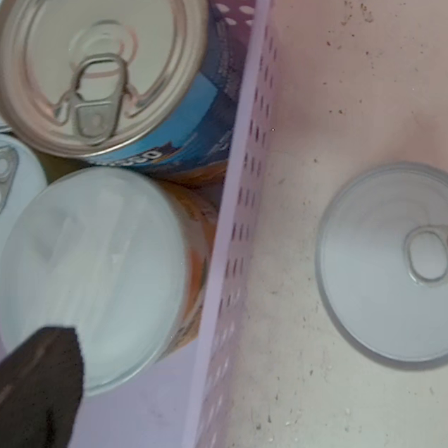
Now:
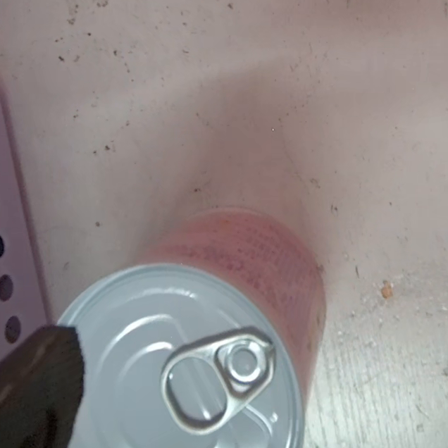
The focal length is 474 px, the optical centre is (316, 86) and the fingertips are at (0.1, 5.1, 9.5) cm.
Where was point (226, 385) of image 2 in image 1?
out of view
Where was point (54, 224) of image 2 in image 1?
[282, 149]
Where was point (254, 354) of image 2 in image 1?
out of view
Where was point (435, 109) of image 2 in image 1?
out of view
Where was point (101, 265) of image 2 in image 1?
[308, 191]
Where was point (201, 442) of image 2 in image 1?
[418, 293]
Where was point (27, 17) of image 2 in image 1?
[314, 10]
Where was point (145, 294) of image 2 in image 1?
[407, 183]
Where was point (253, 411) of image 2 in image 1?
out of view
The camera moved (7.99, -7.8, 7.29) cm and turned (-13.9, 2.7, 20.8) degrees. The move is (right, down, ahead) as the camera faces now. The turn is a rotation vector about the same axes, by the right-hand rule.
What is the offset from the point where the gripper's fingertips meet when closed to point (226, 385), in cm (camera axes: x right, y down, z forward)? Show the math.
Match in image 1: out of view, so can't triangulate
Estimated depth ≈ 12.7 cm
Right of the camera ≈ -2.4 cm
Down from the camera ≈ 7.5 cm
Offset = (right, down, depth) - fingertips = (-2.4, 7.5, 12.7) - (0.1, 5.1, 9.5) = (-2.5, 2.4, 3.2) cm
Would closing now pinch that exact spot? no
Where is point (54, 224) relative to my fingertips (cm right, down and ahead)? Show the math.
Match in image 1: (282, 149)
Lens distortion: small
Without the rotation = (282, 149) rotated by (13.9, -2.7, -20.8) degrees = (264, 48)
Parallax in x = 264 - 54 = 210 px
Pixels from centre = 264 - 316 = -52 px
Depth = (focal length · move right - pixels from centre · move ahead) / parallax = (474 · 7.99 - (-52) · 7.29) / 210 = (3787.26 - (-379.08)) / 210 = 4166.34 / 210 = 19.8 cm
Right of the camera ≈ -10.9 cm
Down from the camera ≈ 5.4 cm
Offset = (right, down, depth) - fingertips = (-10.9, 5.4, 19.8) - (0.1, 5.1, 9.5) = (-11.0, 0.3, 10.3) cm
Would closing now pinch that exact spot? no
